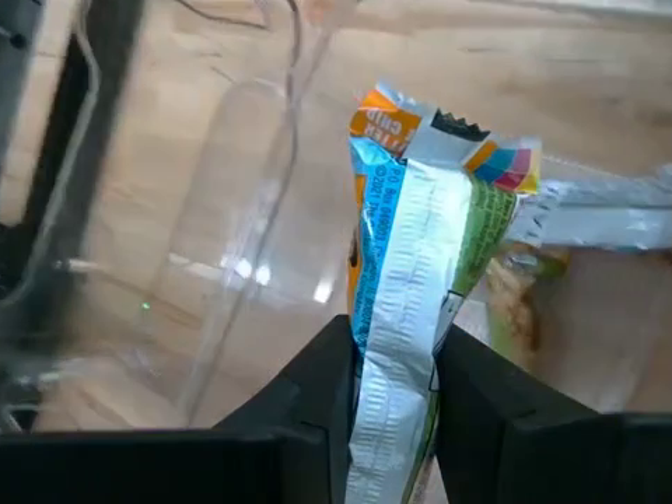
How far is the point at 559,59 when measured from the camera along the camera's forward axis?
8.68 inches

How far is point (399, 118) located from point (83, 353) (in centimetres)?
38.8

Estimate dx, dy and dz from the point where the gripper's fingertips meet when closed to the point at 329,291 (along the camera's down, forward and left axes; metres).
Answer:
(0.005, 0.161, 0.015)

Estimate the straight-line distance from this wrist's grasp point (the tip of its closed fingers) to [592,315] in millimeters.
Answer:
147

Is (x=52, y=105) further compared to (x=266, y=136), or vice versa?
(x=52, y=105)

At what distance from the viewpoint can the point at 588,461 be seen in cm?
4.2

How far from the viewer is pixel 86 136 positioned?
0.406 metres

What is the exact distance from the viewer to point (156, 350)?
34.0 centimetres

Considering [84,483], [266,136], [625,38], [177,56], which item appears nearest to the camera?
[84,483]

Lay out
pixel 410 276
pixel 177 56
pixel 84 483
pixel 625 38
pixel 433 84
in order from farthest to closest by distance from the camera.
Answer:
pixel 177 56
pixel 433 84
pixel 625 38
pixel 410 276
pixel 84 483

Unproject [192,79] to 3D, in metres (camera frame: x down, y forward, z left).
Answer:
(-0.136, 0.357, 0.113)

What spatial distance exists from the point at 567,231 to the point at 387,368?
5.50 inches

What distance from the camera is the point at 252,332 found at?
0.968 feet

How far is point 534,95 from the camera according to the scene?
225 mm

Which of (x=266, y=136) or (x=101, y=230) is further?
(x=101, y=230)

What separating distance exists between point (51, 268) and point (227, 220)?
0.613ft

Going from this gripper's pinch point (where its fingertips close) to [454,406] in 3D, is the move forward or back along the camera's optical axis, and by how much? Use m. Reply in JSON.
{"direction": "back", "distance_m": 0.032}

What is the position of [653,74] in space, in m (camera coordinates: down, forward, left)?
(-0.079, 0.200, -0.141)

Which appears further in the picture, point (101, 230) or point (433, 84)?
point (101, 230)

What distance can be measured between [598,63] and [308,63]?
0.170m

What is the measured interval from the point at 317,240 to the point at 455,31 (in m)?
0.141

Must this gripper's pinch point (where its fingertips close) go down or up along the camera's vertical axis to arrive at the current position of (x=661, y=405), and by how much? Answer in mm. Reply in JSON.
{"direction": "down", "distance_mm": 48}

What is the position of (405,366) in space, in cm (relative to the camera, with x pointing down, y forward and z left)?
(2.3, 9.1, -1.4)

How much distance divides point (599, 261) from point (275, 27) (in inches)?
10.09

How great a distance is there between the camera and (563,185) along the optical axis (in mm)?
187

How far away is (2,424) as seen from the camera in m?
0.405

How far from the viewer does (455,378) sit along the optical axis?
0.076m
